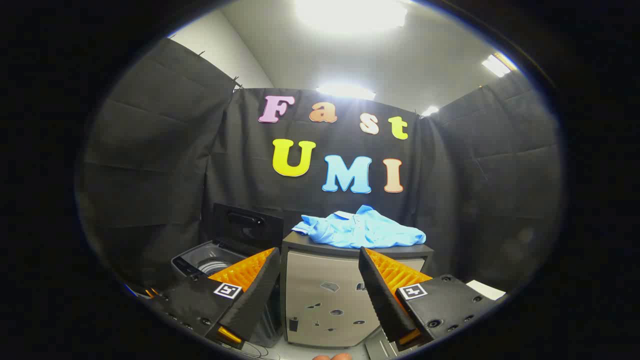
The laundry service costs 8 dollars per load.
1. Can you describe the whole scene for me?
A fisheye view shows a space lined with black curtains, with colourful letters hung on the back one and bright ceiling lights above. Two orange and black gripper fingers reach in from the bottom, and between them is a cabinet with a crumpled light blue cloth on top. To the left of the cabinet is a dark machine with its lid open.
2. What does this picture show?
It shows a gripper's view of a curtained area with a crumpled blue cloth on a cabinet, an open-lidded machine beside it and letters spelling "Fast UMI" on the back curtain.
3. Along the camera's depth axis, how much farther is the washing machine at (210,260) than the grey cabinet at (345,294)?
The washing machine at (210,260) is 8.6 in farther back.
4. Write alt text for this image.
Fisheye view of gripper fingers in front of a cabinet topped with blue fabric, with colourful letters on a black curtain behind.
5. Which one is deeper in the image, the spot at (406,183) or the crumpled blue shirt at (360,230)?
That would be the spot at (406,183).
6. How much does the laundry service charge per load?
It charges 8 dollars per load.
